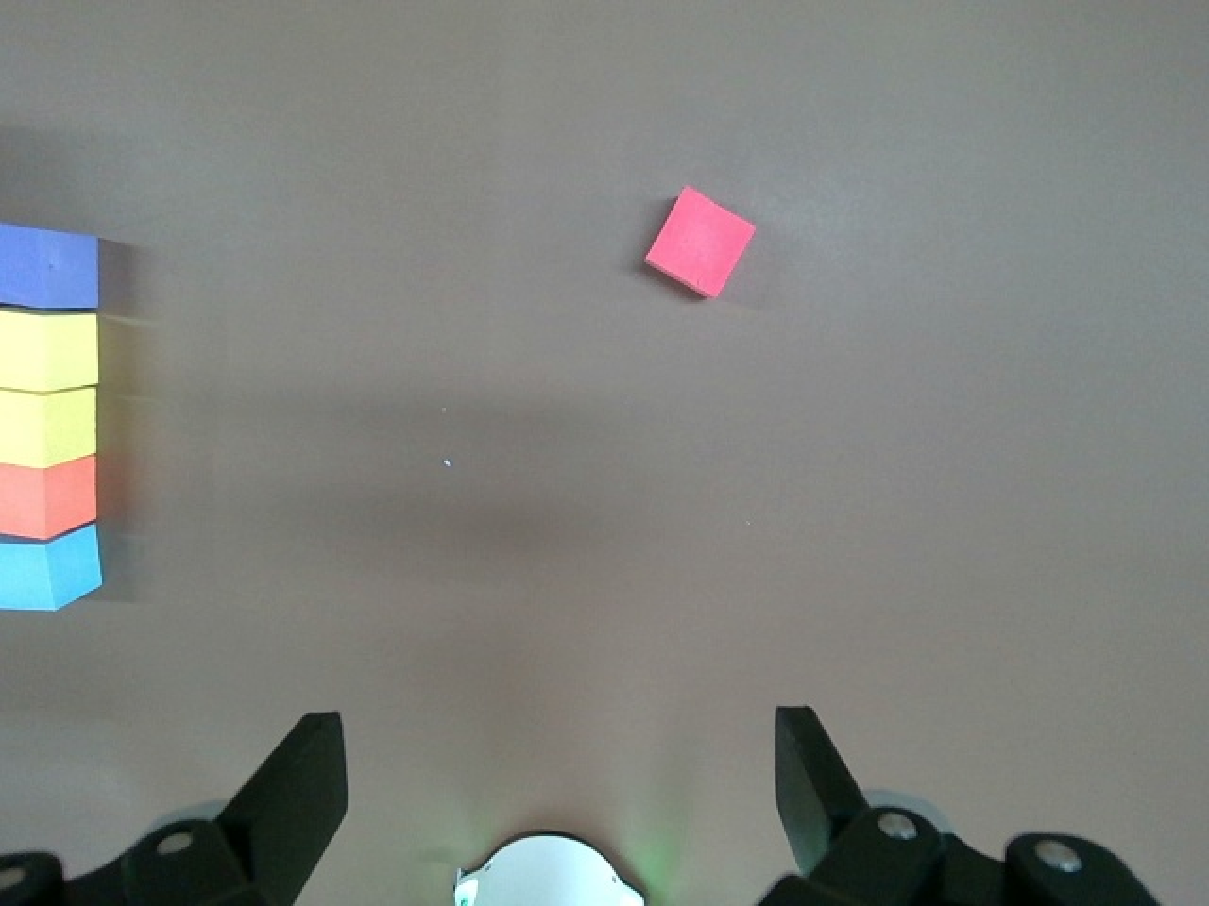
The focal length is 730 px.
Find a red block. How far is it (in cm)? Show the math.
Pixel: (44, 501)
Edge pixels: (48, 469), (48, 538)
Size in the image = 538 − 469 = 69 px
Real size ≈ 5.9 cm
Depth = focal length × real size ÷ size in the image = 730 × 5.9 ÷ 69 = 62.4 cm
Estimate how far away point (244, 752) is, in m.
0.712
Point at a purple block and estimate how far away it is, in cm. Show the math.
Pixel: (48, 268)
Edge pixels: (50, 231), (50, 308)
Size in the image = 308 − 231 = 77 px
Real size ≈ 5.9 cm
Depth = focal length × real size ÷ size in the image = 730 × 5.9 ÷ 77 = 55.9 cm
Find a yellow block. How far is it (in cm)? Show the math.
Pixel: (48, 429)
Edge pixels: (48, 395), (48, 467)
Size in the image = 467 − 395 = 72 px
Real size ≈ 5.9 cm
Depth = focal length × real size ÷ size in the image = 730 × 5.9 ÷ 72 = 59.8 cm
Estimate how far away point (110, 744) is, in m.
0.716
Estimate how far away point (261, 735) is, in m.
0.707
